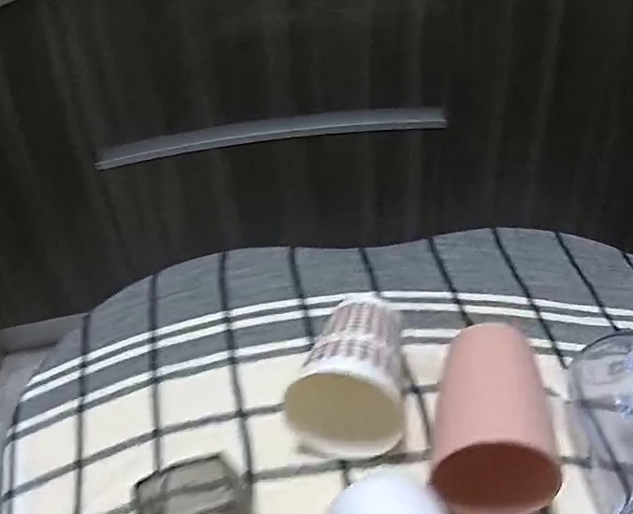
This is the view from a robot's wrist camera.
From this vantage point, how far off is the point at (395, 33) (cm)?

84.6cm

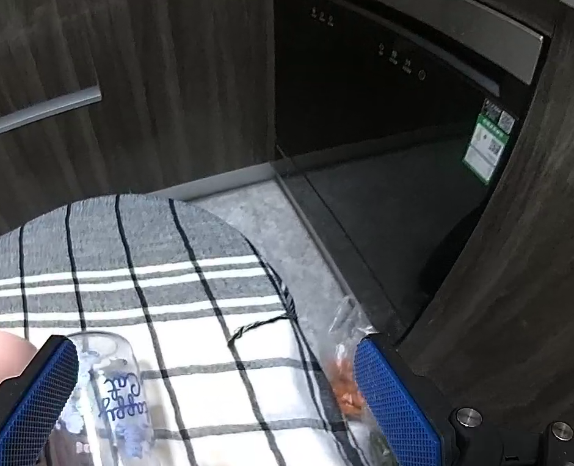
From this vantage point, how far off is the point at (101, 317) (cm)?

29.6cm

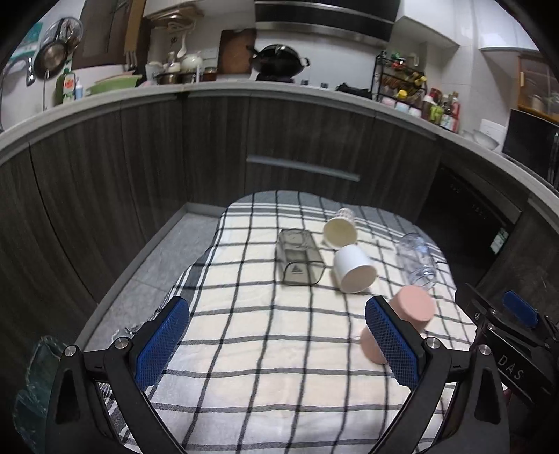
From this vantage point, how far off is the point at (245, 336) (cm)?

26.8cm

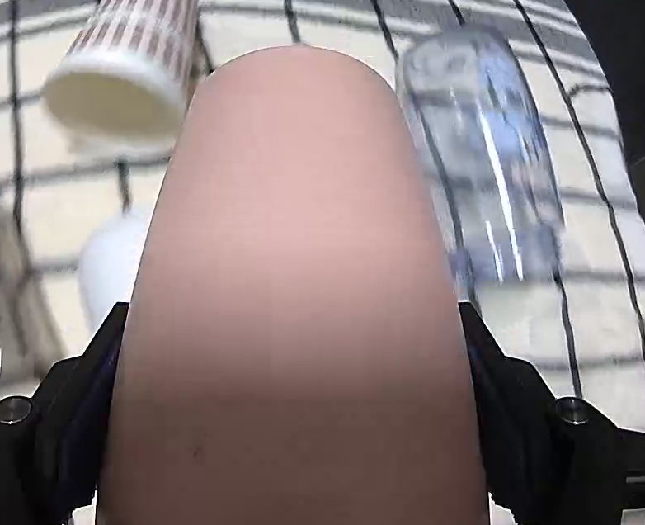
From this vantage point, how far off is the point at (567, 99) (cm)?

30.6cm

